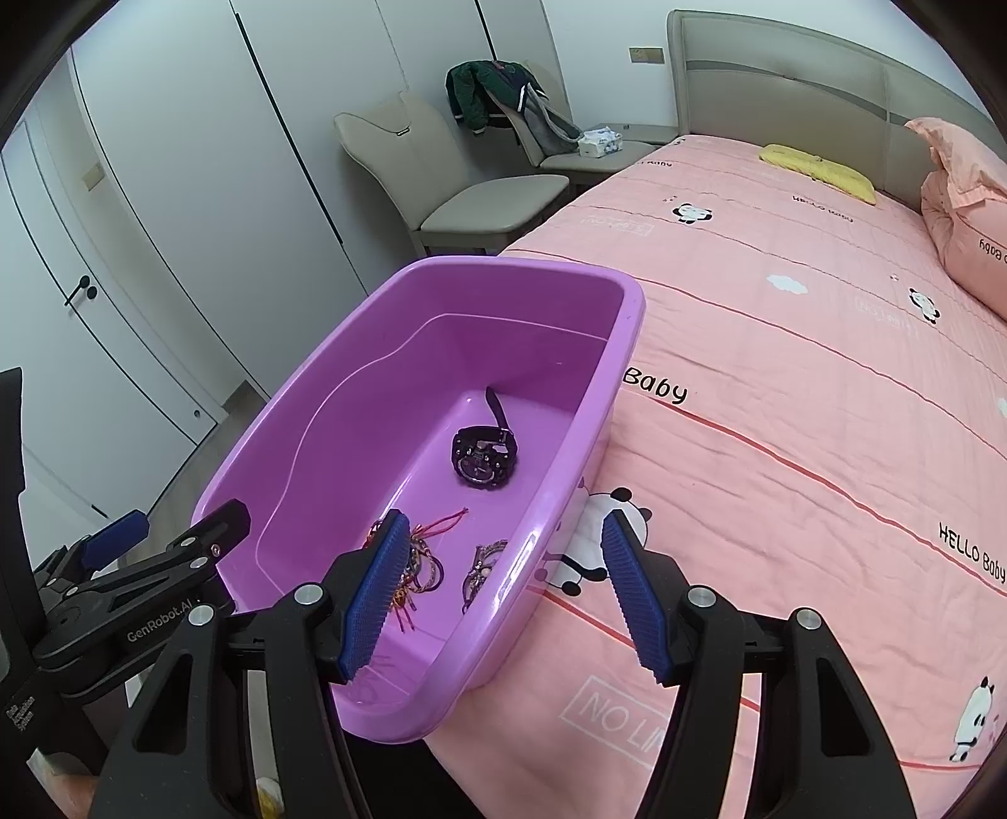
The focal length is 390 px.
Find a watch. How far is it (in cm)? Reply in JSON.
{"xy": [485, 457], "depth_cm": 37.7}
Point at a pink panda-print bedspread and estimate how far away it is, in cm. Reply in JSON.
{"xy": [787, 441], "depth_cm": 35.1}
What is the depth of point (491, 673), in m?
0.276
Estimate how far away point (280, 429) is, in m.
0.291
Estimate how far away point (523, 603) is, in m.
0.267
